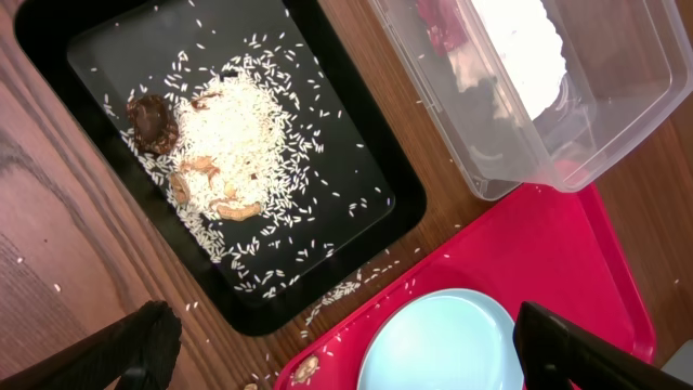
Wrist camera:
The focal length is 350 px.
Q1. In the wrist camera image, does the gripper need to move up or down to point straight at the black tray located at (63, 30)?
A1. Up

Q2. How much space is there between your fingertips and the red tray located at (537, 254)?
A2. About 36.2 cm

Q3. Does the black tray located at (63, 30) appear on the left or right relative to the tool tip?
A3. Left

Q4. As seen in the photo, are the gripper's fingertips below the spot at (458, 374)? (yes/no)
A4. No

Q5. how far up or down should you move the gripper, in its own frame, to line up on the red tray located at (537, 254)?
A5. 15.6 cm down

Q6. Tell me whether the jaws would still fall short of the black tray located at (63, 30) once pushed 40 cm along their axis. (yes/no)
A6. No

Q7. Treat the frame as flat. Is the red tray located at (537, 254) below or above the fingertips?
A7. Above

